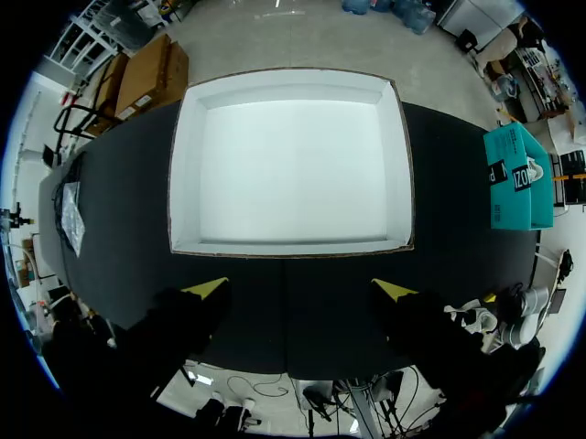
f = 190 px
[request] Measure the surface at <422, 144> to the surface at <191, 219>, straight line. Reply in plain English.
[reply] Around 50.8cm, point to point.
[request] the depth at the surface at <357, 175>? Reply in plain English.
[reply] Depth: 35.0cm.
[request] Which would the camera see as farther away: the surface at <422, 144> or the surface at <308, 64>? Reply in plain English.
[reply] My answer is the surface at <308, 64>.
